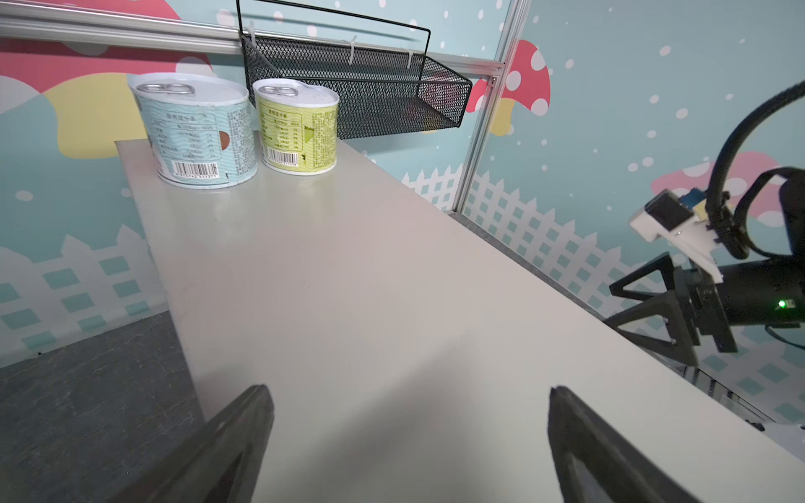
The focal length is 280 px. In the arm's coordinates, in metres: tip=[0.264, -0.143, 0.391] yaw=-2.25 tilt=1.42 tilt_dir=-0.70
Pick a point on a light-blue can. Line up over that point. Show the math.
Light-blue can: at (194, 109)
Where the gripper would land: (392, 449)
Error right in the image ≈ -0.154 m
Error up in the image ≈ 0.164 m
Image right, in the arm's axes = (cos(yaw), sin(yaw)) = (cos(-2.25), sin(-2.25)) = (-0.628, -0.778)
Image up, in the arm's axes = (-sin(yaw), cos(yaw)) = (0.778, -0.628)
Move = error right × image right + error up × image up = -0.154 × (-0.628, -0.778) + 0.164 × (0.778, -0.628) = (0.224, 0.017) m
Target = tip + move = (0.264, -0.143) + (0.224, 0.017) = (0.488, -0.126) m
Length of the move = √(0.224² + 0.017²) = 0.225 m
Lined up before the move (within 0.02 m)? 0.225 ≥ 0.02, so no
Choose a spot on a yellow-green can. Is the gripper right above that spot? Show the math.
Yellow-green can: at (297, 109)
Where the gripper would land: (392, 449)
Error right in the image ≈ -0.098 m
Error up in the image ≈ 0.210 m
Image right, in the arm's axes = (cos(yaw), sin(yaw)) = (cos(-2.25), sin(-2.25)) = (-0.628, -0.778)
Image up, in the arm's axes = (-sin(yaw), cos(yaw)) = (0.778, -0.628)
Move = error right × image right + error up × image up = -0.098 × (-0.628, -0.778) + 0.210 × (0.778, -0.628) = (0.225, -0.056) m
Target = tip + move = (0.264, -0.143) + (0.225, -0.056) = (0.489, -0.199) m
Length of the move = √(0.225² + (-0.056)²) = 0.232 m
Lined up (within 0.02 m)? 0.232 ≥ 0.02, so no
